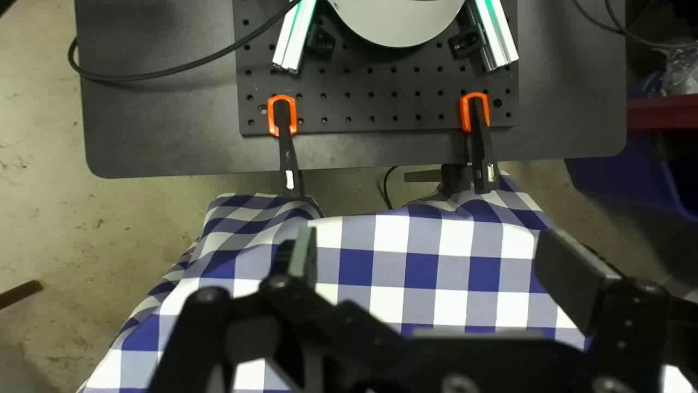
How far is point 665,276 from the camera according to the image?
4.895ft

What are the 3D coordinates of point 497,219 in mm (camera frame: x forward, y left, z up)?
(516, -191, -27)

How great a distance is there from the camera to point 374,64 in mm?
469

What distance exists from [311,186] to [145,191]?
1.698 feet

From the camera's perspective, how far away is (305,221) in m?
0.508

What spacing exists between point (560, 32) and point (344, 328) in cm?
55.1

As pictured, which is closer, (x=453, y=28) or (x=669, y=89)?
(x=453, y=28)

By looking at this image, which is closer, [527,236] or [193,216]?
[527,236]

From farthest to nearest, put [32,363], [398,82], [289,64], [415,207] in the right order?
[32,363], [415,207], [398,82], [289,64]

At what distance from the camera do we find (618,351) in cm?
8.3

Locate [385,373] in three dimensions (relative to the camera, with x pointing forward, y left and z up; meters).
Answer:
(0.077, -0.007, -0.034)

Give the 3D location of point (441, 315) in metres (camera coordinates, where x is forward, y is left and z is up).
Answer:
(0.501, -0.116, -0.147)

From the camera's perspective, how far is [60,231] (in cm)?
122.9

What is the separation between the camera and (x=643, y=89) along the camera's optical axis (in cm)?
107.5

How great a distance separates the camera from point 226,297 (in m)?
0.107

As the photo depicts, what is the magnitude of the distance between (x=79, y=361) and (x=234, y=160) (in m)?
1.203

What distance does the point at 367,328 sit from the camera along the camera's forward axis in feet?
0.295

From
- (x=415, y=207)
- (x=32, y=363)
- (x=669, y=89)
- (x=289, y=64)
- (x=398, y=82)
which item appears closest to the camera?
(x=289, y=64)

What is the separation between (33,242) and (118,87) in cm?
107.1

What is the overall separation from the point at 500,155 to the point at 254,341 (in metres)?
0.464

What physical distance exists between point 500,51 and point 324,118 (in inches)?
8.65

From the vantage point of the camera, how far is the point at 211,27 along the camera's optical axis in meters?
0.458

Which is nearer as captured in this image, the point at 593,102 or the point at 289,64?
the point at 289,64
